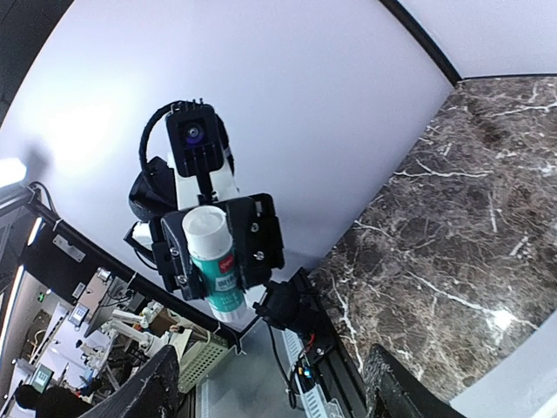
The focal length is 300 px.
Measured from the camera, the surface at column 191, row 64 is 620 millimetres away.
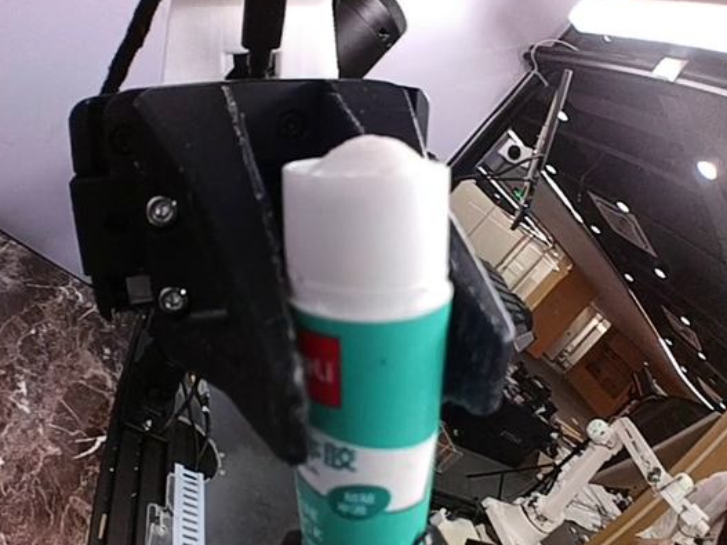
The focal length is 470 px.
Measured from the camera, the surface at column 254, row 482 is 567 millimetres away.
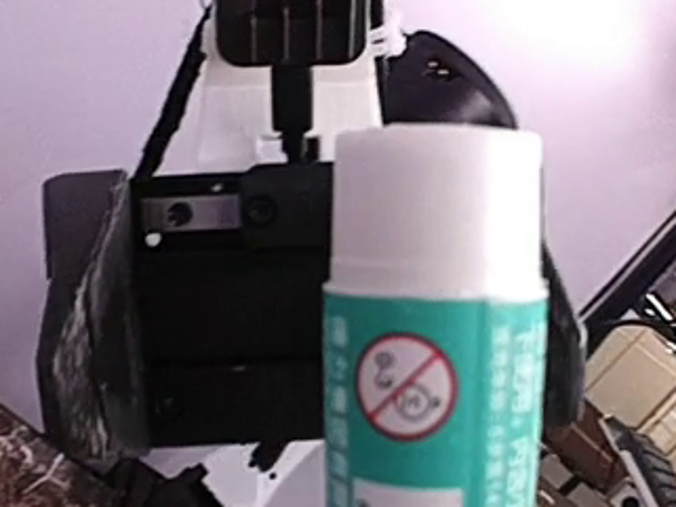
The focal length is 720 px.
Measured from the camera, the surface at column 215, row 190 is 177 millimetres away.
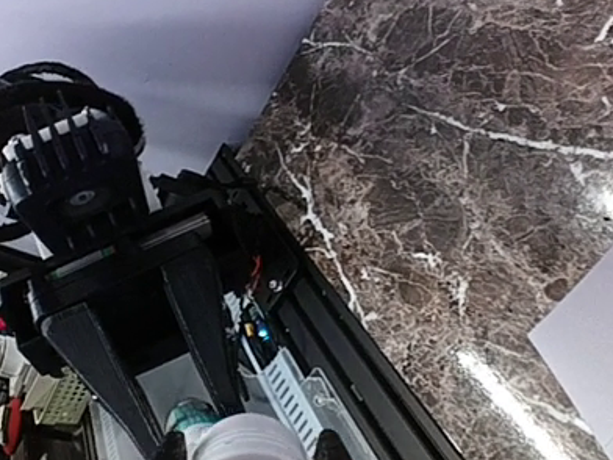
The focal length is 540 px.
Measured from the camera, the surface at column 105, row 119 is 126 millimetres away.
